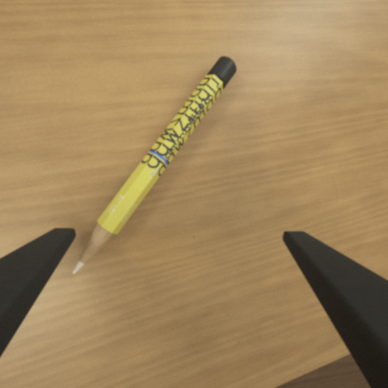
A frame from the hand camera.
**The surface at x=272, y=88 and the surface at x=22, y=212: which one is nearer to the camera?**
The surface at x=22, y=212

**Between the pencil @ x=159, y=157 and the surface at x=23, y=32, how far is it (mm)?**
Around 74mm

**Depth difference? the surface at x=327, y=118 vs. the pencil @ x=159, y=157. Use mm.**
Around 39mm

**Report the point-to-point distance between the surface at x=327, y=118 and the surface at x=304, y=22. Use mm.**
Around 53mm

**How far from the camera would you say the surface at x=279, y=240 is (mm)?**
Around 130mm

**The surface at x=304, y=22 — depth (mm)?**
Around 131mm

